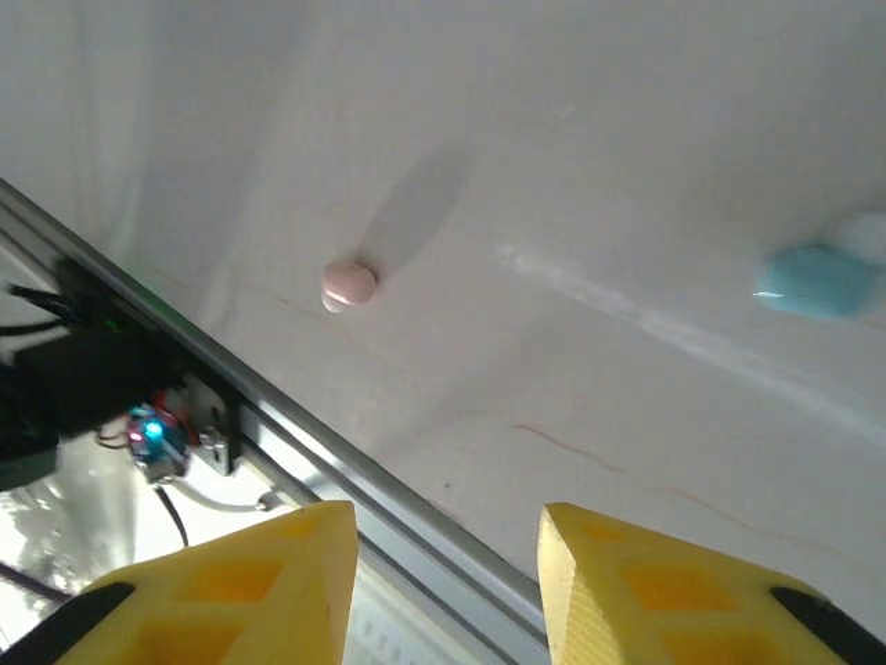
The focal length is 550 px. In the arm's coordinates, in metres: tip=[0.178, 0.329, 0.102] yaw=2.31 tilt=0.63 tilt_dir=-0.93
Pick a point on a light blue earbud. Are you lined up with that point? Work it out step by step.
Light blue earbud: at (817, 283)
Spot straight below the gripper: (620, 354)
Error right in the image: about 0.042 m
Error up in the image: about 0.033 m
Image right, in the arm's axes = (cos(yaw), sin(yaw)) = (cos(2.31), sin(2.31)) = (-0.674, 0.739)
Image up, in the arm's axes = (-sin(yaw), cos(yaw)) = (-0.739, -0.674)
Move = error right * image right + error up * image up = 0.042 * (-0.674, 0.739) + 0.033 * (-0.739, -0.674) = (-0.053, 0.009) m
Target = tip + move = (0.178, 0.329) + (-0.053, 0.009) = (0.125, 0.338) m
Distance to move = sqrt((-0.053)^2 + 0.009^2) = 0.054 m
Lined up (within 0.02 m)? 0.054 >= 0.02, so no
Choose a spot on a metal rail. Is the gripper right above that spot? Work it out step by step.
Metal rail: at (277, 417)
Spot straight below the gripper: (620, 354)
Error right in the image: about -0.175 m
Error up in the image: about -0.089 m
Image right, in the arm's axes = (cos(yaw), sin(yaw)) = (cos(2.31), sin(2.31)) = (-0.674, 0.739)
Image up, in the arm's axes = (-sin(yaw), cos(yaw)) = (-0.739, -0.674)
Move = error right * image right + error up * image up = -0.175 * (-0.674, 0.739) + (-0.089) * (-0.739, -0.674) = (0.184, -0.069) m
Target = tip + move = (0.178, 0.329) + (0.184, -0.069) = (0.362, 0.260) m
Distance to move = sqrt(0.184^2 + (-0.069)^2) = 0.197 m
Lined up (within 0.02 m)? 0.197 >= 0.02, so no
